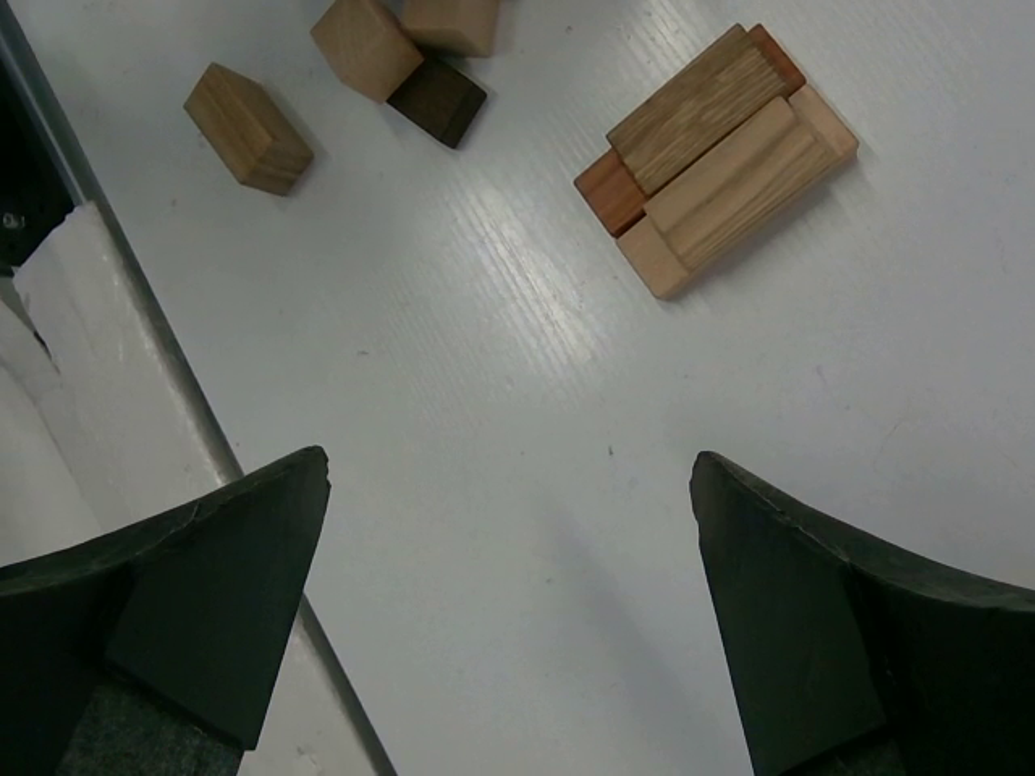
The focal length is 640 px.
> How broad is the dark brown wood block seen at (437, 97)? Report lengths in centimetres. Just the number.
3.5
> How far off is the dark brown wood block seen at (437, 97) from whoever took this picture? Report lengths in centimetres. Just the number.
28.5
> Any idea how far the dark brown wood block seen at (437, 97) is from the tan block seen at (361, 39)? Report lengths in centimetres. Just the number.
3.9
